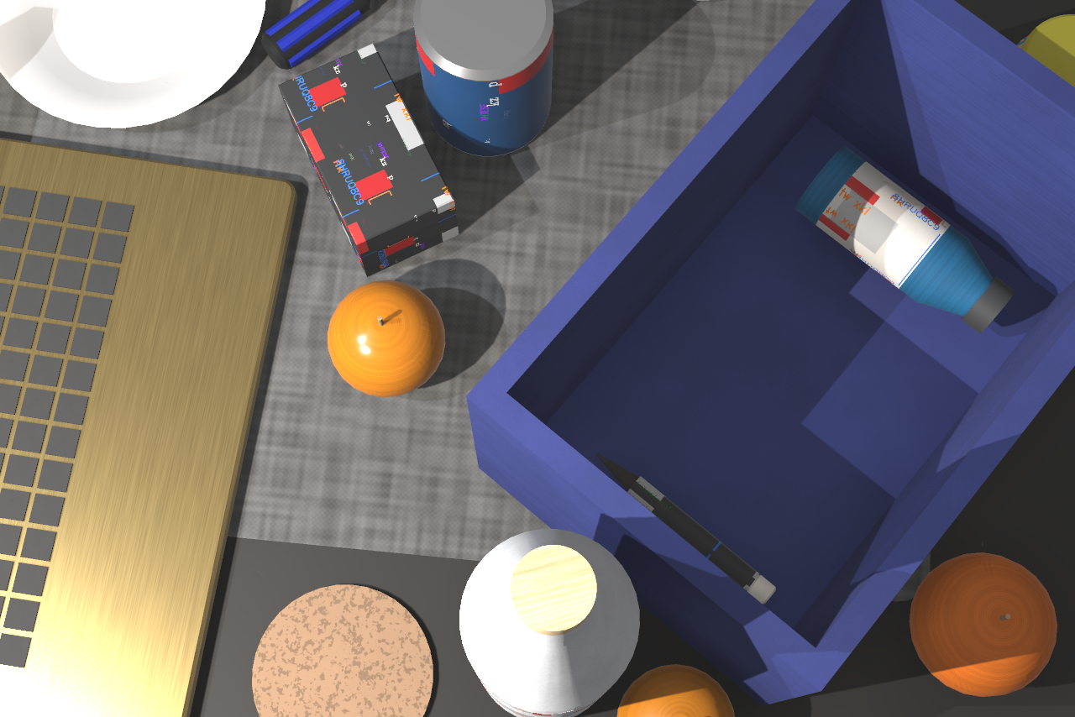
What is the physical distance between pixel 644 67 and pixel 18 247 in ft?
1.241

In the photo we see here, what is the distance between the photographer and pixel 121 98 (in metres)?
0.888

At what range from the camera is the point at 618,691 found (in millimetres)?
812

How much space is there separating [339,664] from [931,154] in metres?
0.425

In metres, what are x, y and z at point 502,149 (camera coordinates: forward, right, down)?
(0.878, -0.020, -0.121)

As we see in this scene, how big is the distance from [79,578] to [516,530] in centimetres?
23.6

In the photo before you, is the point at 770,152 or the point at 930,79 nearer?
the point at 930,79

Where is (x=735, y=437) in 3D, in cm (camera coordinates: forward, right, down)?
(84.5, 11.0, 4.4)

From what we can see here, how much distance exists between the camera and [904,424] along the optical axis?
84.7cm

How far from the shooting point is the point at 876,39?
781mm

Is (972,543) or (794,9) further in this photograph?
(794,9)

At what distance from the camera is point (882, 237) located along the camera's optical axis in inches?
32.81

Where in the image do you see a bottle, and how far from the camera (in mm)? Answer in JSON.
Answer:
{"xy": [902, 239], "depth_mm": 830}

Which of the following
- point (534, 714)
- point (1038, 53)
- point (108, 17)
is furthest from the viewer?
point (108, 17)

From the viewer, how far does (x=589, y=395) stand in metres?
0.851

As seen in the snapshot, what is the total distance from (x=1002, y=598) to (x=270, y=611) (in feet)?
1.256

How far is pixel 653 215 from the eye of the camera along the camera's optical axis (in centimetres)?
70.1

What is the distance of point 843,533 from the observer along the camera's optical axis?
0.831 metres
